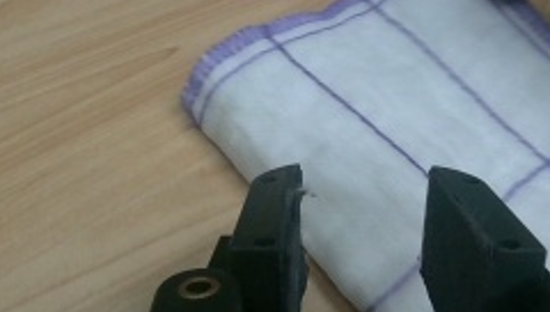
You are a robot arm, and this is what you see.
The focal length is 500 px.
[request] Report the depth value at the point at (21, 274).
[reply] Around 0.144 m
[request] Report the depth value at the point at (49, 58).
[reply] Around 0.198 m
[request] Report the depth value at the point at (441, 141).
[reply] Around 0.167 m
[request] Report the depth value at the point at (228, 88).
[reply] Around 0.168 m
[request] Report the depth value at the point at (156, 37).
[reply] Around 0.207 m
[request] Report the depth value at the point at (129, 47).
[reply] Around 0.204 m
